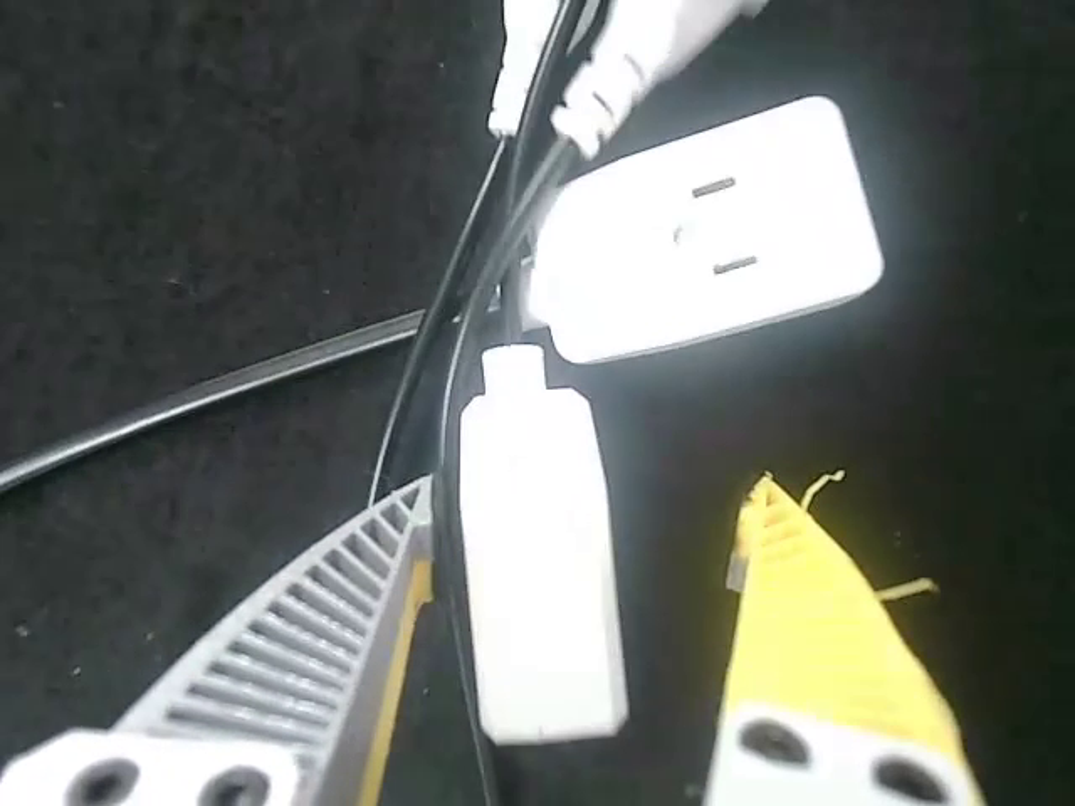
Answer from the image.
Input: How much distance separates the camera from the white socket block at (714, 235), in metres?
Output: roughly 0.114 m
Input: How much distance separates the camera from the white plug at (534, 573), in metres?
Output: roughly 0.103 m
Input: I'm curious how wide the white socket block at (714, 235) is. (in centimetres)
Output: roughly 2.9 cm
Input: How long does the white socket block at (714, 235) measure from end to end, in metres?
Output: roughly 0.050 m
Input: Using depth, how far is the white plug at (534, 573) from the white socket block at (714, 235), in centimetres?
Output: roughly 5.6 cm
